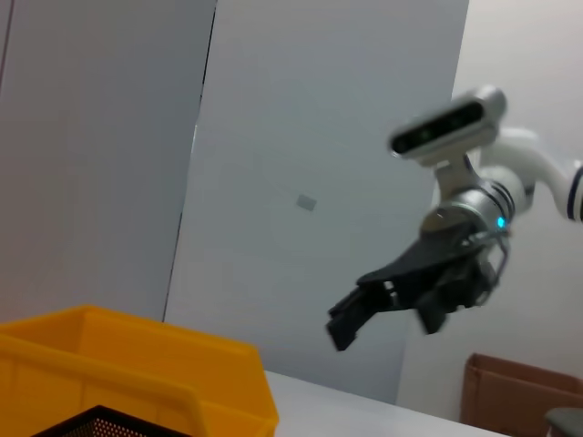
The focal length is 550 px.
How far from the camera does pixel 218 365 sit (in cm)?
51.9

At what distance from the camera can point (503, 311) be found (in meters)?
2.64

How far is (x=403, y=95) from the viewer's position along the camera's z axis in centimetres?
89.4

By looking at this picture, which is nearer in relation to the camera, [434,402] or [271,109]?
[271,109]

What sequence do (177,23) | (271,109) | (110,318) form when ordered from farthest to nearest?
(271,109), (177,23), (110,318)

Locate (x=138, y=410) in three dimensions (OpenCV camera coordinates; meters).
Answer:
(-0.106, 0.136, 0.403)

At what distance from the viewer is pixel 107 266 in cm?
72.9

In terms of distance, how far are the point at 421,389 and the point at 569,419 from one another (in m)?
0.63

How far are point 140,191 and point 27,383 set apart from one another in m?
0.39

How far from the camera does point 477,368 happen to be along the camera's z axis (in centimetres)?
256.3

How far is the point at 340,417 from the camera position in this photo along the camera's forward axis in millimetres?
704

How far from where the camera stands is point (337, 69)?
898 mm

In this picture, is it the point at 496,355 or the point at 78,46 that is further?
the point at 496,355

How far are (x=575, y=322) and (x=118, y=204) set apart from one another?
2.50m

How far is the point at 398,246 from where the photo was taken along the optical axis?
2.951ft

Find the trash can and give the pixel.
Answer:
(138, 365)

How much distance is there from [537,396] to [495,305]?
0.43m

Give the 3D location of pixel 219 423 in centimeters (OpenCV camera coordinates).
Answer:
(-6.0, 18.7, 51.4)
